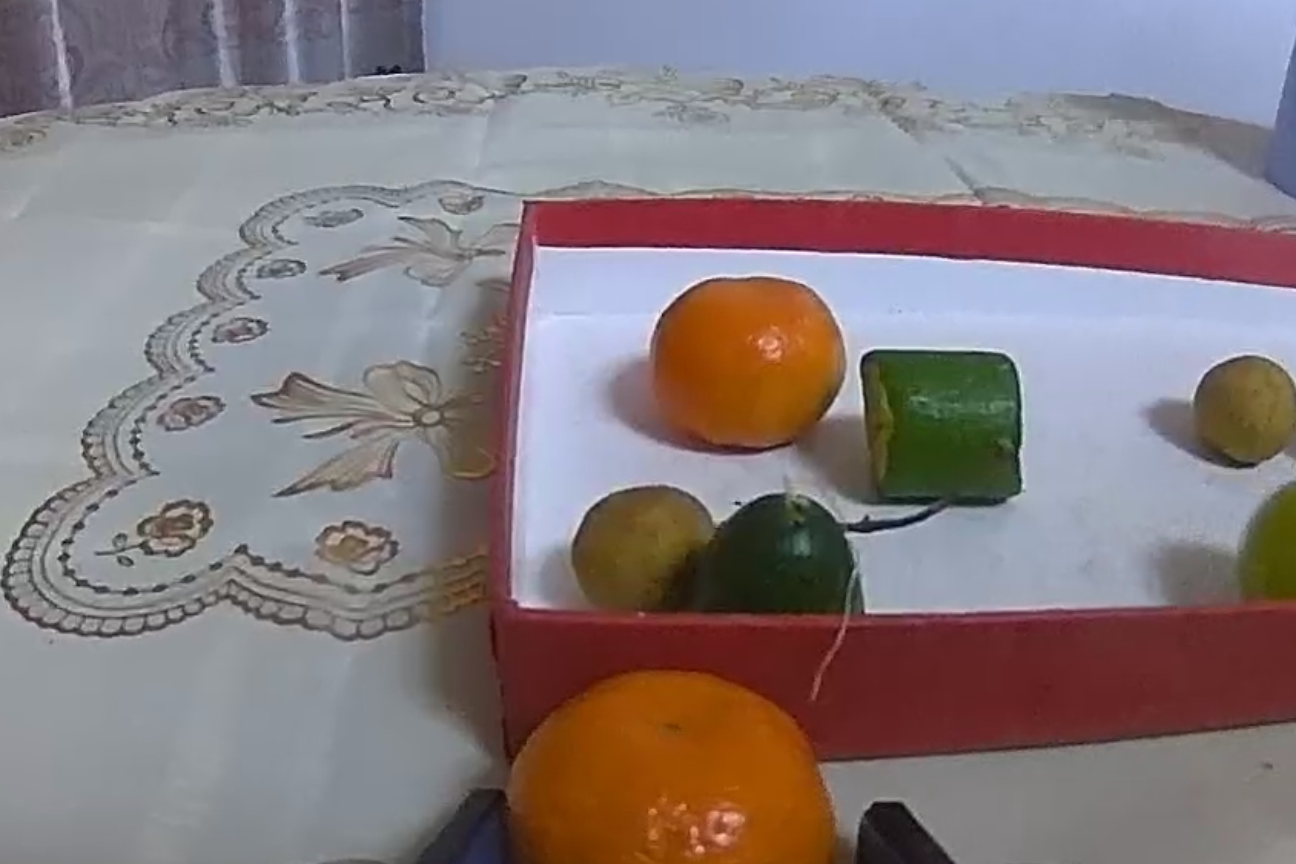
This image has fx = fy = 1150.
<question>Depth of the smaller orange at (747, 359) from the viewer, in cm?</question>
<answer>about 24.7cm</answer>
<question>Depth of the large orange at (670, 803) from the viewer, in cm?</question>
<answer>about 13.6cm</answer>
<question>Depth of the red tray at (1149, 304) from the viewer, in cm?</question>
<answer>about 34.0cm</answer>
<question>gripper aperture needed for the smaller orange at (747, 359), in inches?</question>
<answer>about 1.7in</answer>
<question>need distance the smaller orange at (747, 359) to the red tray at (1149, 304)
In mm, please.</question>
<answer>about 167mm</answer>
